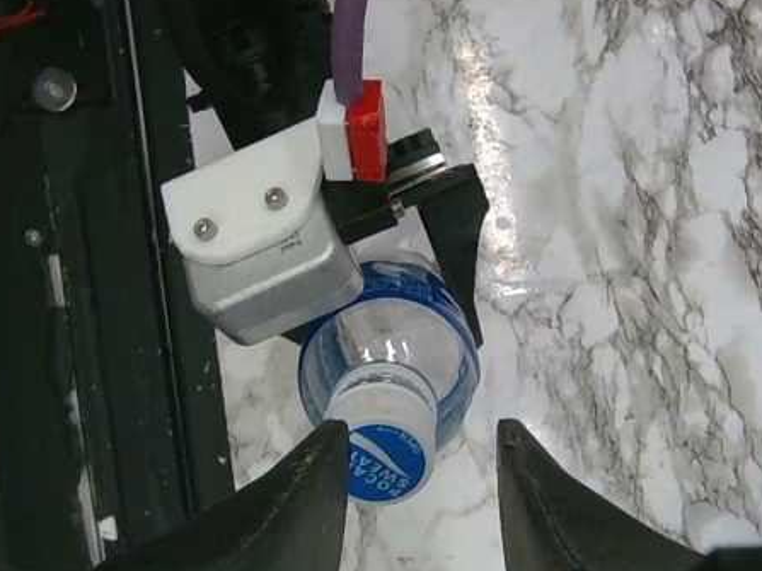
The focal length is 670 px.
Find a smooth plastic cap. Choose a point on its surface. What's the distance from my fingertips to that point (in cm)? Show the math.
Where the fingertips would meet: at (422, 434), depth ≈ 14.9 cm
Smooth plastic cap: at (386, 403), depth ≈ 17.0 cm
Forward = object depth - fingertip depth = 17.0 - 14.9 = 2.1 cm
Right of the fingertips ≈ -1.0 cm
Down from the fingertips ≈ -0.5 cm
Straight-line distance = √(forward² + right² + down²) = √(2.1² + (-1.0)² + (-0.5)²) = 2.4 cm
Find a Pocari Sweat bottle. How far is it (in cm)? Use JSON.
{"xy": [389, 363], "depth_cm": 18.9}
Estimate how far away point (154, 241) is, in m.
0.462
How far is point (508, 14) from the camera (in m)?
0.458
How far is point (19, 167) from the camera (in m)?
0.453
